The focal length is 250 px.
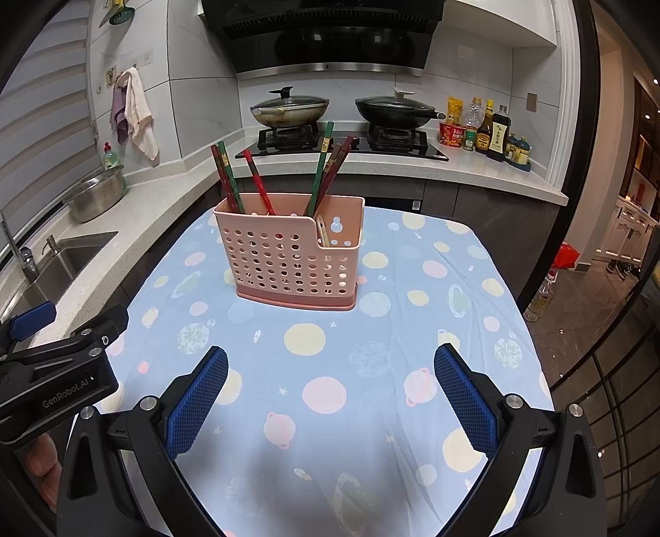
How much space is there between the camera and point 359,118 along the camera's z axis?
1.10m

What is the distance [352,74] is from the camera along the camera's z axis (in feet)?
3.09

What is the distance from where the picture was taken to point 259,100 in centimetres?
104.7

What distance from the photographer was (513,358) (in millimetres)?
283

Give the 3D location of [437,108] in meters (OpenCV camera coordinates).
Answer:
(0.535, -0.856, 1.006)

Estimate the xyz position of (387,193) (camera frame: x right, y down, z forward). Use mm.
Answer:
(178, -269, 774)

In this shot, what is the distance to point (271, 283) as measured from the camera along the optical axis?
13.70 inches

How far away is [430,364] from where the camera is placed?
29.1 centimetres

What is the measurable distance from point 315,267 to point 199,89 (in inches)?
37.26

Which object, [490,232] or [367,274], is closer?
[367,274]

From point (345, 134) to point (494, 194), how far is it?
69.0 centimetres

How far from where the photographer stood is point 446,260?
1.467 feet

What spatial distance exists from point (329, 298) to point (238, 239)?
0.15 meters

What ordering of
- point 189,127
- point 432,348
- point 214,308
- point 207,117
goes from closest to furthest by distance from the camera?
1. point 432,348
2. point 214,308
3. point 189,127
4. point 207,117

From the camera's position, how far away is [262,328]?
336 millimetres

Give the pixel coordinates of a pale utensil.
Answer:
[323,235]

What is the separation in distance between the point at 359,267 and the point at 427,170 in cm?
47.8

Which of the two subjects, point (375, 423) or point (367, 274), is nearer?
point (375, 423)
